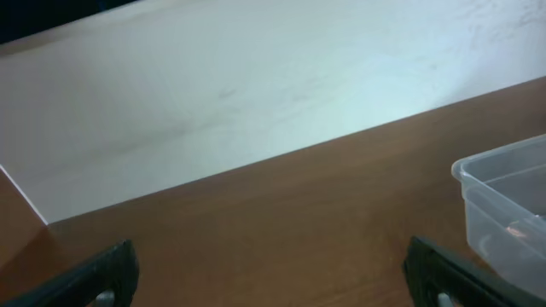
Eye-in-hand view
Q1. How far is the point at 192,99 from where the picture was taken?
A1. 58.7 centimeters

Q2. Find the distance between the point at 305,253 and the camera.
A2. 36.0 centimeters

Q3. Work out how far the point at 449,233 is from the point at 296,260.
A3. 18.6 centimeters

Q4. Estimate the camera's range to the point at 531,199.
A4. 30.1 centimeters

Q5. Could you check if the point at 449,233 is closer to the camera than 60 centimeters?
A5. yep

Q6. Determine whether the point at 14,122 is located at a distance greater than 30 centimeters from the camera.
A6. yep

